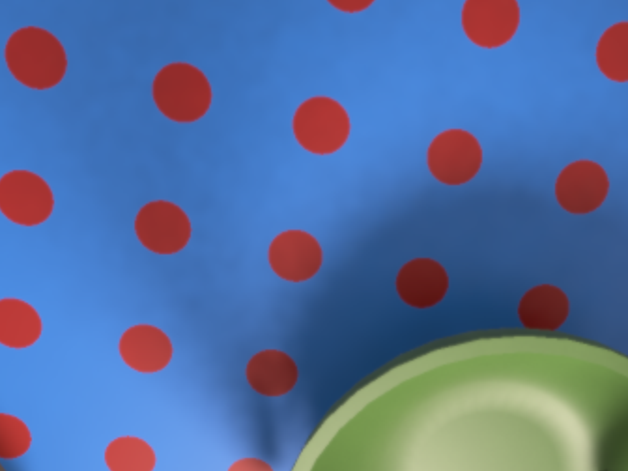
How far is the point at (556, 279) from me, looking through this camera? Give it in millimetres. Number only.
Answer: 152
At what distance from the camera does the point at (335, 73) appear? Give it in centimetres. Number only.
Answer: 14.5
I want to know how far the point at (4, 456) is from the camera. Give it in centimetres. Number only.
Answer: 17.0
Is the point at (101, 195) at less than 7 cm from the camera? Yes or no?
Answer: No
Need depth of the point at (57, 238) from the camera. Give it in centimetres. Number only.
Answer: 15.7
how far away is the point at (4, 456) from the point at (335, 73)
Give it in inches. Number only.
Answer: 4.3
